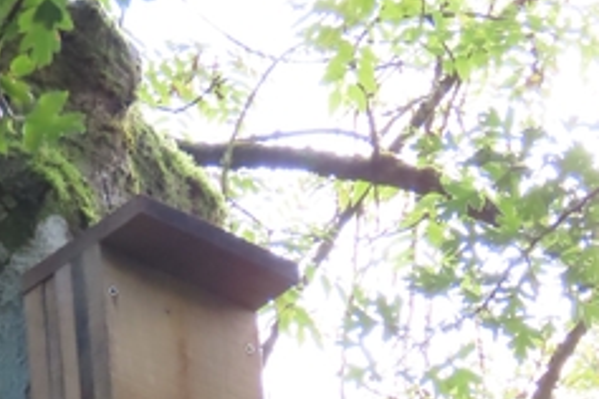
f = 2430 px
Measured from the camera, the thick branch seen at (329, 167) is 301 centimetres away.
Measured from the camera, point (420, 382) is 321 centimetres away.
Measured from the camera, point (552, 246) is 277 centimetres away.
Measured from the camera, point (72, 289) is 175 centimetres away.
